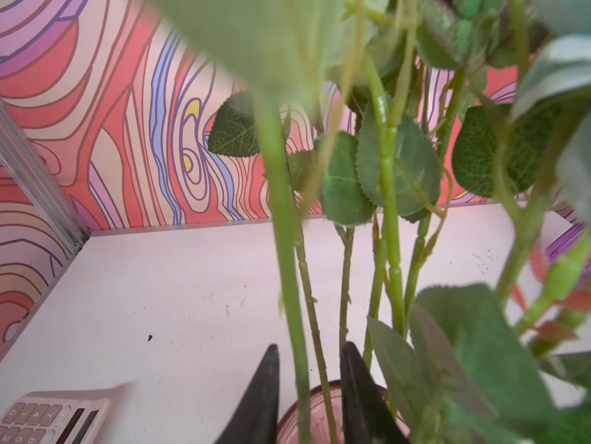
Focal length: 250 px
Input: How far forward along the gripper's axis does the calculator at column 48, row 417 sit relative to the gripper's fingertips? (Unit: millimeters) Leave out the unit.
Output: 101
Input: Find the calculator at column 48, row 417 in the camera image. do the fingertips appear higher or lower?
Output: higher
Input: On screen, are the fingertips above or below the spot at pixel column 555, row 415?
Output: above
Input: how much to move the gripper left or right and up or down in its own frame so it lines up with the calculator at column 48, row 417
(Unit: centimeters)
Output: 29.8 left, 23.1 down
